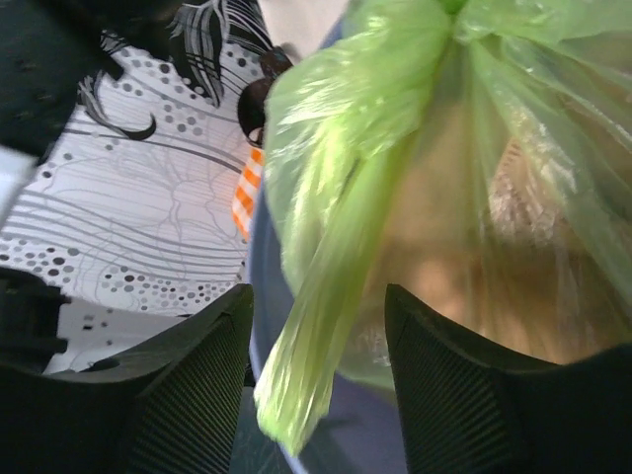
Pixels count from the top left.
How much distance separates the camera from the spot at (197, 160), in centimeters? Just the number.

69.7

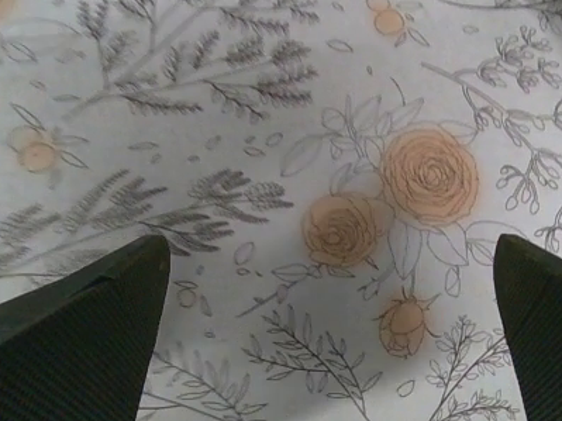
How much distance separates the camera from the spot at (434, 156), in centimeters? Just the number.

20.5

